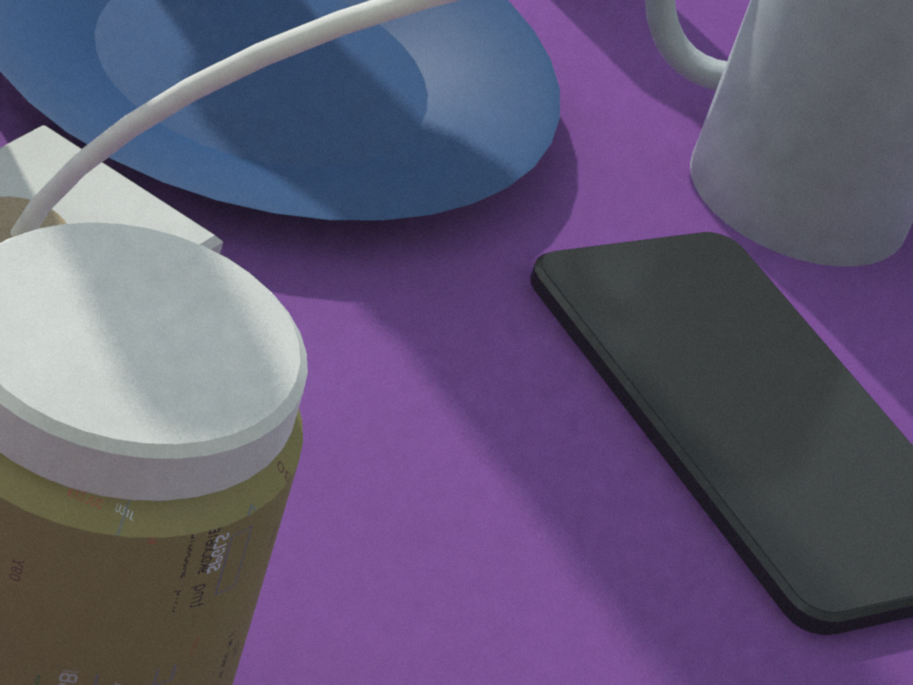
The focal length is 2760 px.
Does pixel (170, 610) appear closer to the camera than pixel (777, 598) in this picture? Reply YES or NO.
YES.

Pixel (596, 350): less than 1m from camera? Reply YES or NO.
YES.

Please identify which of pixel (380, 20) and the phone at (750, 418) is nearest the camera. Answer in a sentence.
In the depth comparison of pixel (380, 20) and the phone at (750, 418), the closer one is pixel (380, 20).

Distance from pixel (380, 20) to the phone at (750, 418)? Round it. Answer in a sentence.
The Euclidean distance from the phone at (750, 418) to pixel (380, 20) measures 0.21m.

